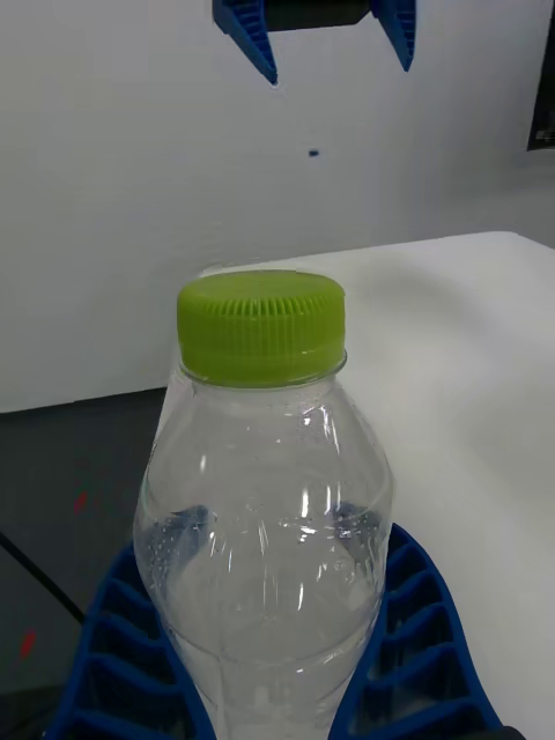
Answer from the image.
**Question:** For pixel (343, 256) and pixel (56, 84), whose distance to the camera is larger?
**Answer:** pixel (56, 84)

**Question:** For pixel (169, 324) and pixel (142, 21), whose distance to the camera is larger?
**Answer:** pixel (169, 324)

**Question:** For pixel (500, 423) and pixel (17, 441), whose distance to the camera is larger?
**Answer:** pixel (17, 441)

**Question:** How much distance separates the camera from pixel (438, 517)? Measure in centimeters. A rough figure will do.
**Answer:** 30

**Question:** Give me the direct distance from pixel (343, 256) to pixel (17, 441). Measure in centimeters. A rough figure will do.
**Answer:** 157

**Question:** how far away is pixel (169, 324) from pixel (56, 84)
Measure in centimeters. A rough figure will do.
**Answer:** 85

